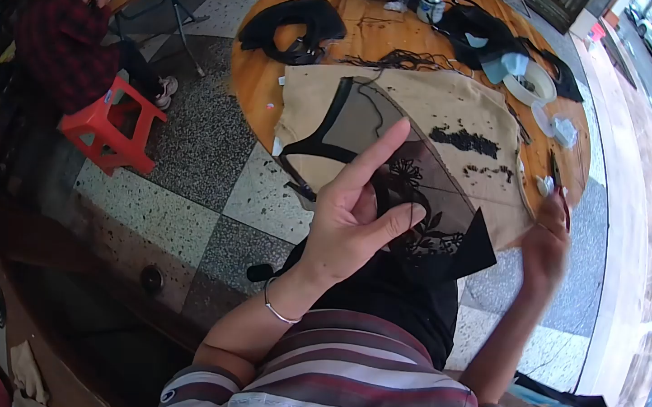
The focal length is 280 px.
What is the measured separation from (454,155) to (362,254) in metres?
0.32

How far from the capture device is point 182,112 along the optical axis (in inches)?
51.87

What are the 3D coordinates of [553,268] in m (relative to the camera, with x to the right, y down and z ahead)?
(0.266, 0.076, 0.237)

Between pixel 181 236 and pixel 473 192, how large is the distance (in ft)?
3.80

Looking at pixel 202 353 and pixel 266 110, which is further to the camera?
pixel 266 110

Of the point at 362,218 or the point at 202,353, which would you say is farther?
the point at 202,353

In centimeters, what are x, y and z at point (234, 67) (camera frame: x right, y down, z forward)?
(-18.6, -28.1, 50.0)

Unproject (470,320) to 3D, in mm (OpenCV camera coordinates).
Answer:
(621, 498, 994)

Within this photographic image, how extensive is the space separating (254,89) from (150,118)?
40.68 inches

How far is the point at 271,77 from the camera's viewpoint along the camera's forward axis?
1.586ft

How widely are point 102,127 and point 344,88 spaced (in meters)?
1.28

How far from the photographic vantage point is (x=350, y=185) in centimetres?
20.4

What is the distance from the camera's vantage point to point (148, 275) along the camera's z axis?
104.5 centimetres

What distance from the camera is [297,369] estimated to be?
215 mm

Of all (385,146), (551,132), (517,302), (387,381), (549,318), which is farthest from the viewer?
(549,318)

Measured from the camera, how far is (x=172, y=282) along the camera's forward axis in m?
1.05

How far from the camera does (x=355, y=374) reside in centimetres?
21.5

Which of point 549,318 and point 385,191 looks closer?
point 385,191

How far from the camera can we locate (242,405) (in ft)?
0.55

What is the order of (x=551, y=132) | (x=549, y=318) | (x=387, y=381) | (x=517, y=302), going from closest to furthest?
(x=387, y=381) < (x=517, y=302) < (x=551, y=132) < (x=549, y=318)

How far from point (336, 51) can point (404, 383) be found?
562mm

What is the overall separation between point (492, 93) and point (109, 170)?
1.73 metres

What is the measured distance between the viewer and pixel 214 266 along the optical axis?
1081 mm
